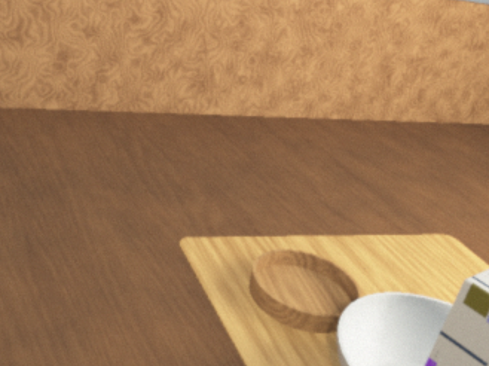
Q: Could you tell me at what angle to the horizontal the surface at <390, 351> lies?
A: 34 deg
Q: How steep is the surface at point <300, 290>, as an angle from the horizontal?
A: 0 deg
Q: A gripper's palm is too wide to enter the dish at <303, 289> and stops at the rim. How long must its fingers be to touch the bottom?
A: 15 mm
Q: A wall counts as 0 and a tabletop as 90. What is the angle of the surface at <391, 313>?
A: 31 deg
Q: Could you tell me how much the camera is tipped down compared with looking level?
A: 24 deg
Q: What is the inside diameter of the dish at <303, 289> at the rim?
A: 91 mm
